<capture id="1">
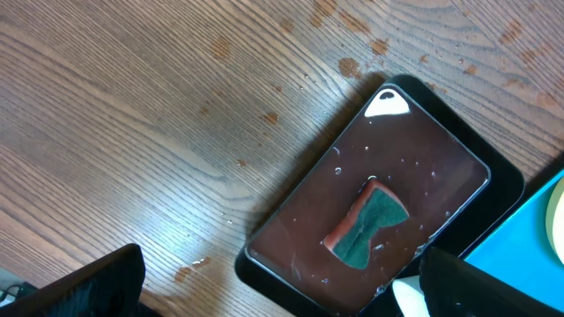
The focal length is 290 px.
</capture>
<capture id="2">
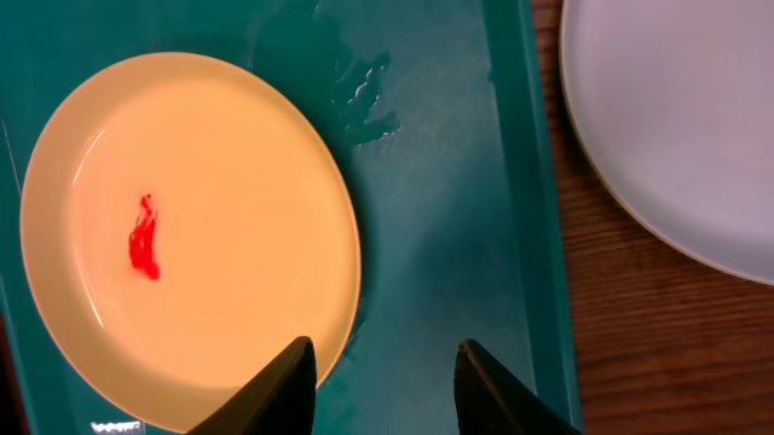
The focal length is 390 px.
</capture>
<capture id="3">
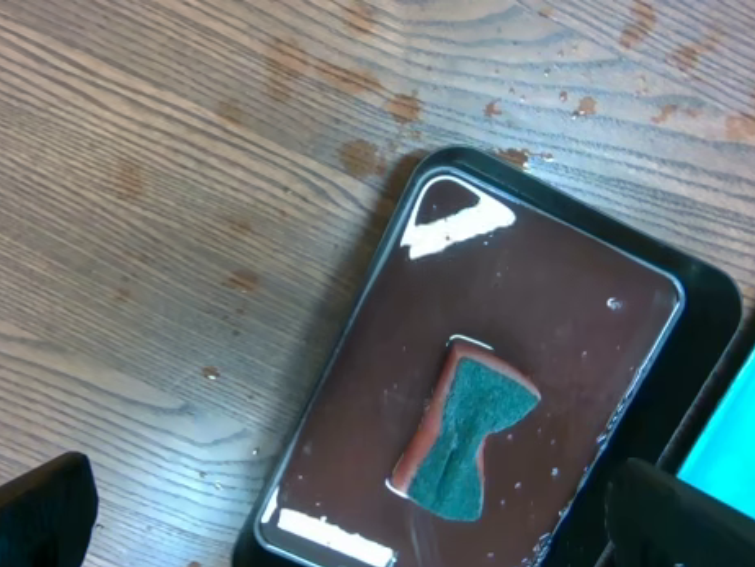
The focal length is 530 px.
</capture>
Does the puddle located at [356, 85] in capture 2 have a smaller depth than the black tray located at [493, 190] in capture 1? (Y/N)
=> Y
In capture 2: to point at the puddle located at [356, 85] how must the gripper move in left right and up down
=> left: 0.013 m and up: 0.051 m
